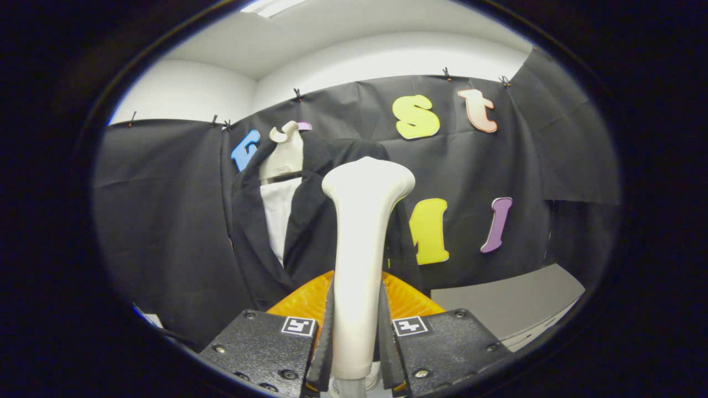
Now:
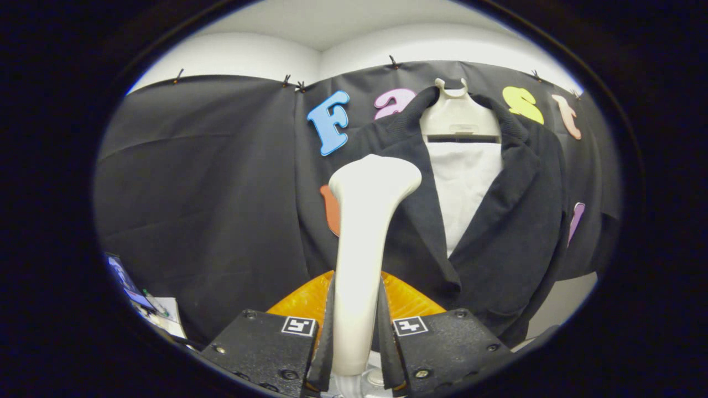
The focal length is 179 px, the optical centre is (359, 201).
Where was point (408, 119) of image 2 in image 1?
[247, 170]
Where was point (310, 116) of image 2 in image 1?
[232, 155]
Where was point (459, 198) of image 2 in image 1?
[280, 223]
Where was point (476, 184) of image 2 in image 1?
[286, 213]
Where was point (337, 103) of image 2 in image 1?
[251, 142]
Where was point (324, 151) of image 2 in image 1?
hidden
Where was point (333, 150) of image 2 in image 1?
hidden
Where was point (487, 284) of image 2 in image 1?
hidden
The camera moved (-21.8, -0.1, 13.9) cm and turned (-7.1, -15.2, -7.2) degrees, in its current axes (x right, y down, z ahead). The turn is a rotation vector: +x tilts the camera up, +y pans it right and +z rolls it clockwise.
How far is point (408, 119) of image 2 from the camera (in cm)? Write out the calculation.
In image 1: (247, 170)
Lens distortion: too large to triangulate
Depth by eye ≈ 24.1 cm
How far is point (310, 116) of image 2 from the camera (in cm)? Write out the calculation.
In image 1: (232, 155)
Lens distortion: too large to triangulate
Depth by eye ≈ 86.0 cm
